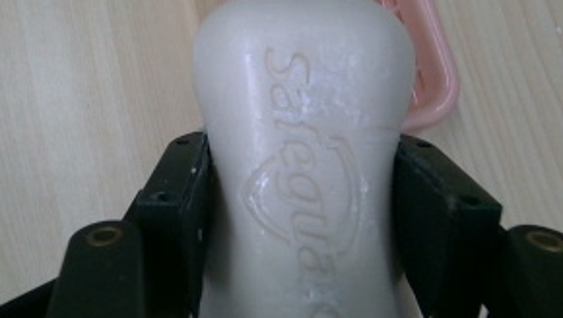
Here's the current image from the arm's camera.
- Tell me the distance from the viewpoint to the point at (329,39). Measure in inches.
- 3.1 inches from the camera.
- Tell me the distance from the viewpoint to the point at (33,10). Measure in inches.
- 7.6 inches from the camera.
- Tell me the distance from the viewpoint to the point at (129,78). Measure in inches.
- 7.6 inches from the camera.
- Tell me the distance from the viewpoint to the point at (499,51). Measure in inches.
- 8.5 inches from the camera.
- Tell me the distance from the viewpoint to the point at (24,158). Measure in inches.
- 7.3 inches from the camera.
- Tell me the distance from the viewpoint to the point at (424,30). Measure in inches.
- 7.1 inches from the camera.
